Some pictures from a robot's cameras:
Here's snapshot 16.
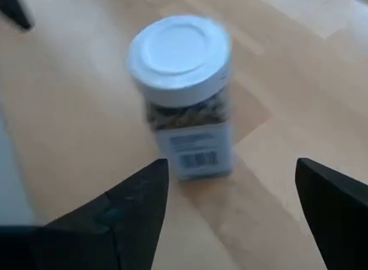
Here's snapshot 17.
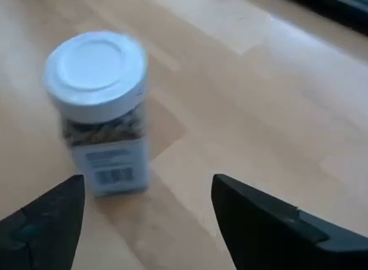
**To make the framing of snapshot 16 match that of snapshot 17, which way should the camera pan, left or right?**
right

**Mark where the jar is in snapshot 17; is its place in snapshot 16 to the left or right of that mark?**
right

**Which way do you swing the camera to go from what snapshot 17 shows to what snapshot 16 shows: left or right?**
left

